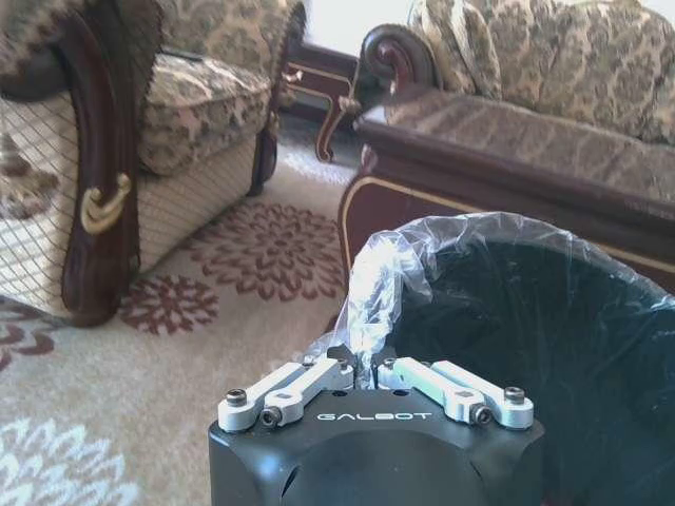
Ranking point <257, 62> and point <347, 86> by depth, the farther comes out as point <347, 86>.
Point <157, 348> lies at roughly 80.4 cm from the camera.
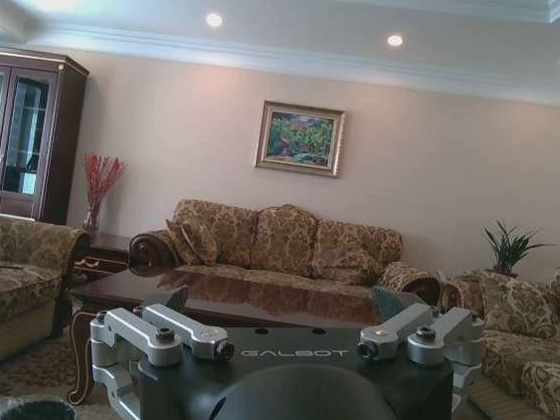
Ranking point <73, 149> and point <535, 49> by depth, the farther comes out as point <73, 149>.
Point <290, 268> lies at roughly 320.1 cm from the camera.
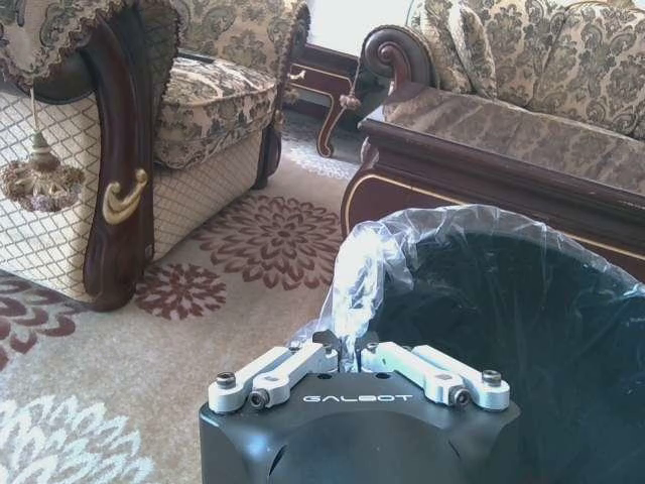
Ranking point <469, 160> and point <261, 229> by depth, the farther comes out as point <261, 229>.
Point <616, 87> lies at roughly 190.4 cm from the camera.
